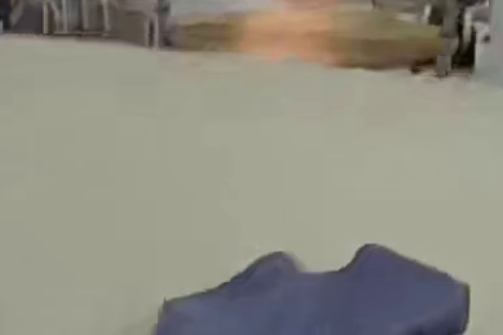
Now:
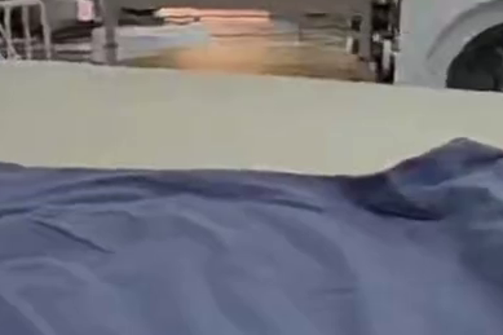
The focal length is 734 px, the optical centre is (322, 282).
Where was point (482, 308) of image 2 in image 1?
out of view
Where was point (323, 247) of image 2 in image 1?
out of view
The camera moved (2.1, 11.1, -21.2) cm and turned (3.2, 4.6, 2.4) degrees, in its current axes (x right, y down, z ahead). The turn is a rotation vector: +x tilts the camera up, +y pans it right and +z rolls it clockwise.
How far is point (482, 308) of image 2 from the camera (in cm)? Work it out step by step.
Match in image 1: out of view, so can't triangulate
Depth ≈ 42.2 cm
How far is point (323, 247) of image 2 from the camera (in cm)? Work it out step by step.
Match in image 1: out of view, so can't triangulate
Depth ≈ 48.9 cm
